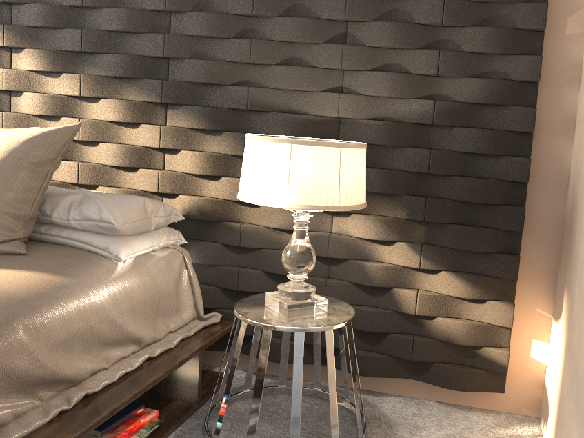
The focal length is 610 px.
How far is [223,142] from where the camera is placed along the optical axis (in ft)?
8.91

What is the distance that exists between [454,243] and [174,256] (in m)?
1.17

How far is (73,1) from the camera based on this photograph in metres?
2.84

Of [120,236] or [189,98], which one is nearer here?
[120,236]

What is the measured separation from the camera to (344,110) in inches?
98.6

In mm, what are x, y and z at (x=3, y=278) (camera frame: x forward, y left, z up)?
(2013, 877, -180)

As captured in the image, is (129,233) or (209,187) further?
(209,187)

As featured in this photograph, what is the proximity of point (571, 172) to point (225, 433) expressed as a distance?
1.65 metres

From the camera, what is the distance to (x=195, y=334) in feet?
8.48

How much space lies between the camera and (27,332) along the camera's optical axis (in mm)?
1843

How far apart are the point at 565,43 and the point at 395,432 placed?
167 centimetres

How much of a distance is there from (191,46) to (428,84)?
41.3 inches

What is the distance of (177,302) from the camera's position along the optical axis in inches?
102

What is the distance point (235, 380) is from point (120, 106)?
132cm

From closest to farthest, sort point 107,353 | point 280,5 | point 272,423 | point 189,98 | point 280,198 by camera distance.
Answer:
point 280,198 < point 107,353 < point 272,423 < point 280,5 < point 189,98

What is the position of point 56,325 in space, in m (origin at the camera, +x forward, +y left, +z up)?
(1.94, 0.70, -0.32)

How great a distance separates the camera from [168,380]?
2.52 meters

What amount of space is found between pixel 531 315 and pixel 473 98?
3.07ft

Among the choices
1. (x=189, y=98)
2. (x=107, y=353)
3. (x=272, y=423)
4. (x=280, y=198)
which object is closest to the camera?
(x=280, y=198)

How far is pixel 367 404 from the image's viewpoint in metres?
2.58

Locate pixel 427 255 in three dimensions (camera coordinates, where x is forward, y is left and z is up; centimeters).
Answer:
(247, -56, -15)

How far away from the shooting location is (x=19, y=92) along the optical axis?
3.02m

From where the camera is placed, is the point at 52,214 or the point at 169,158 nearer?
the point at 52,214
